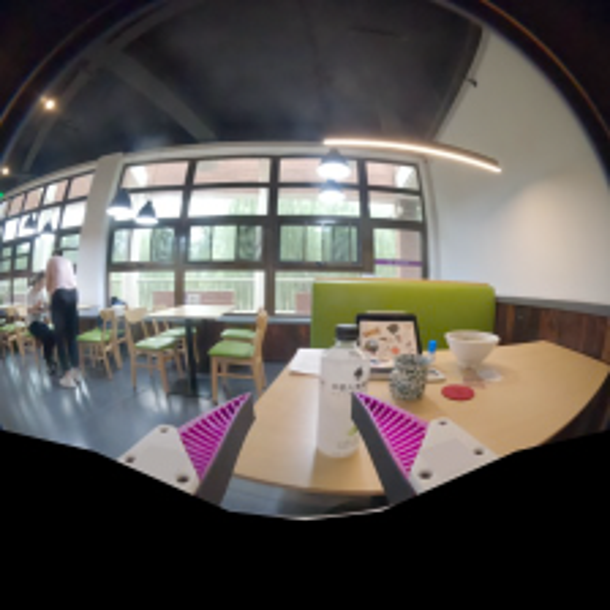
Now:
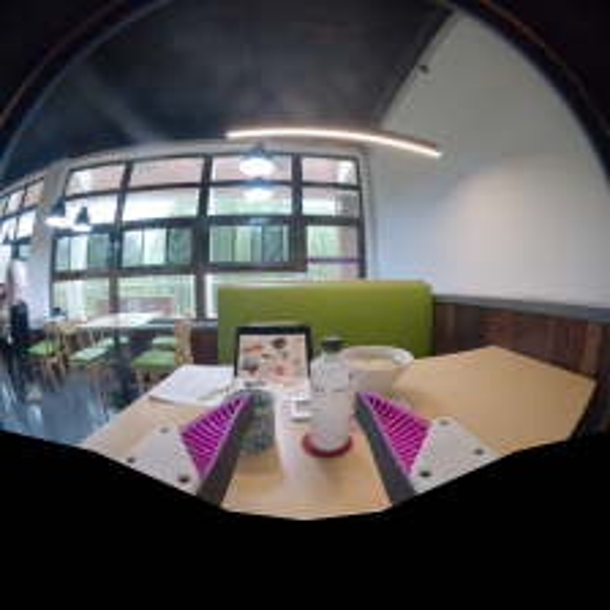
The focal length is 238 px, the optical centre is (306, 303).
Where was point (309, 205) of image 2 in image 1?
[375, 208]
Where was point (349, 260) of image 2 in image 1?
[413, 262]
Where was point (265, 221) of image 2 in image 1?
[334, 223]
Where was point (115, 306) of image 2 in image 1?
[180, 298]
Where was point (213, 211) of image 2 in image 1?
[281, 210]
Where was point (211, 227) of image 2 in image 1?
[281, 226]
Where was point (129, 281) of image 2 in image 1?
[196, 275]
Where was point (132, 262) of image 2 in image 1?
[199, 257]
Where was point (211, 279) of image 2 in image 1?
[281, 276]
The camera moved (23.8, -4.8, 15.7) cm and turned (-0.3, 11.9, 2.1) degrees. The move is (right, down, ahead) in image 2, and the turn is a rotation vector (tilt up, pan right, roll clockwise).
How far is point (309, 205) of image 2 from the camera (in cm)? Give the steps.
Match in image 1: (375, 208)
Lens distortion: too large to triangulate
Depth ~ 313.3 cm
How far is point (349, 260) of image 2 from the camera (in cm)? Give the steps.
Match in image 1: (413, 262)
Lens distortion: too large to triangulate
Depth ~ 333.5 cm
